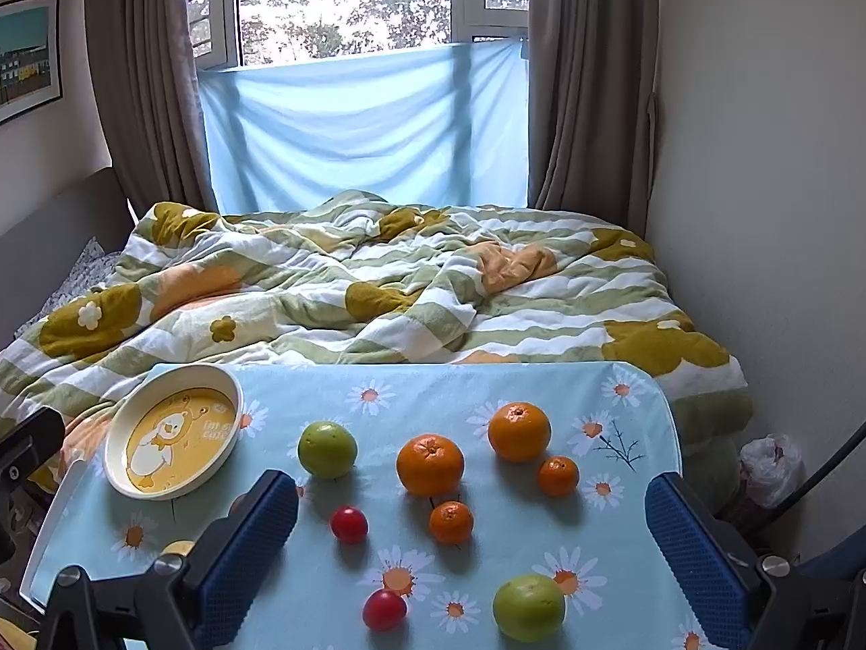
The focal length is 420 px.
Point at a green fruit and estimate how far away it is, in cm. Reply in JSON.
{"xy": [529, 603], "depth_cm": 24.3}
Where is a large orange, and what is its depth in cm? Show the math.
Location: (518, 429)
Endpoints: (487, 432), (550, 432)
Size in the image = 550 − 487 = 63 px
Real size ≈ 5.8 cm
Distance = focal length × real size ÷ size in the image = 420 × 5.8 ÷ 63 = 38.7 cm
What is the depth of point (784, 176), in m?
0.613
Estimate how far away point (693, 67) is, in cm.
83.6
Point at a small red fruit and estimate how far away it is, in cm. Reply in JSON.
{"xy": [383, 609], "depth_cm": 25.9}
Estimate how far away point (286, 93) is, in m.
1.248
